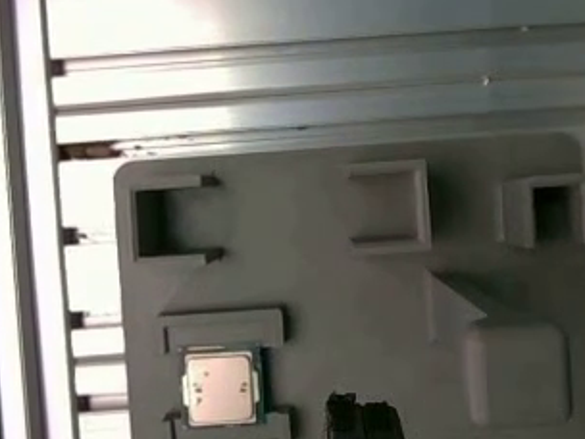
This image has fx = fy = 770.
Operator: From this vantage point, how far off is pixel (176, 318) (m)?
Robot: 0.349m
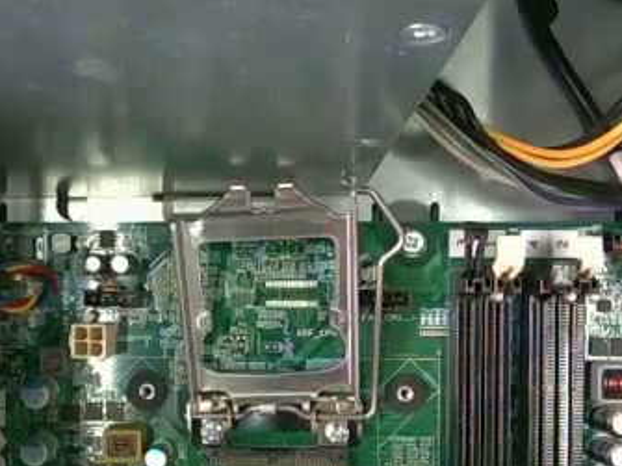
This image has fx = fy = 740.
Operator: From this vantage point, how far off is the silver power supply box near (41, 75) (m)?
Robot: 0.102m
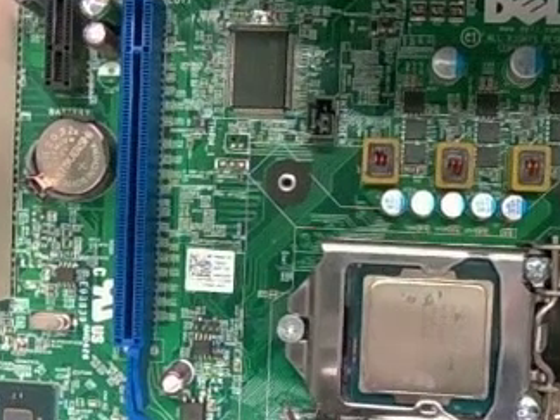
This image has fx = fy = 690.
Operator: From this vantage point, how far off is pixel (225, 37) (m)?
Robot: 0.184m
